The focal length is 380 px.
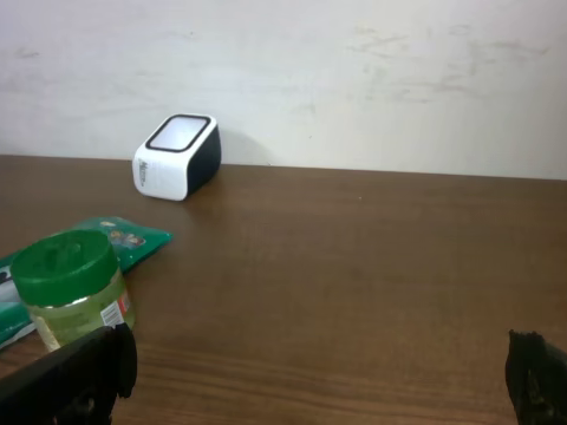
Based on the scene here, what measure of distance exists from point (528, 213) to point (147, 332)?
47.4 cm

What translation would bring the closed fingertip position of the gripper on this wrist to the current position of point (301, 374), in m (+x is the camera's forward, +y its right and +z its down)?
(0.193, 0.007, 0.088)

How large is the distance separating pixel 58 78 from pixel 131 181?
0.712ft

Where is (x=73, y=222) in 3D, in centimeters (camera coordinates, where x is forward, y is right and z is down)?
(50.8, -26.6, 1.3)

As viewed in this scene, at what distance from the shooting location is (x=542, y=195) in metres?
0.522

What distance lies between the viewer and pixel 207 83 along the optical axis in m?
0.603

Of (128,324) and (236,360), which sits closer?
(236,360)

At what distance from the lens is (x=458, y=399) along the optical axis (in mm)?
260

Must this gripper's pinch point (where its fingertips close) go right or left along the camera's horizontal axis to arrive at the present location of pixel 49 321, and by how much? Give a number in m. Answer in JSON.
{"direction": "left", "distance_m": 0.173}

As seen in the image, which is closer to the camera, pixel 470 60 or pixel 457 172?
pixel 470 60

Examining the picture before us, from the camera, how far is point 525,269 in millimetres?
380

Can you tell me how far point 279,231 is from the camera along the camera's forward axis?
1.525 ft

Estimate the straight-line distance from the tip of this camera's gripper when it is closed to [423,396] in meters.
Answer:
0.217

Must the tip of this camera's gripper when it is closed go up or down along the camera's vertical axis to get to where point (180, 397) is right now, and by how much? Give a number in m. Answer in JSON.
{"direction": "down", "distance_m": 0.097}

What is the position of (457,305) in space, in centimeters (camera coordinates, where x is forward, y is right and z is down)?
(34.2, 16.1, 8.6)

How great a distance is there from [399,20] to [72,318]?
508 mm

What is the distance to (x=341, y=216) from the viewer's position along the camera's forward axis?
49.0 cm

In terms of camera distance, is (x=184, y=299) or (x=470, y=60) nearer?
(x=184, y=299)

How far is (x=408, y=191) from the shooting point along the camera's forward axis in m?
0.548

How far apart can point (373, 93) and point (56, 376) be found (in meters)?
0.558

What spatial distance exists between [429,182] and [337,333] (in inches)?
13.39

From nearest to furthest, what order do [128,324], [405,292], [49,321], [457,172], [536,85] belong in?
[49,321] < [128,324] < [405,292] < [536,85] < [457,172]

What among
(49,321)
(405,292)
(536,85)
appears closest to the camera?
(49,321)

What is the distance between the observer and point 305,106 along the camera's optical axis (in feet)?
1.936

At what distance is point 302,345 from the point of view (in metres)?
0.311

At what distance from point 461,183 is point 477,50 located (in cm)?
19.0

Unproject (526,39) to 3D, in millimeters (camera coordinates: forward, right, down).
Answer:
(486, 326, -233)
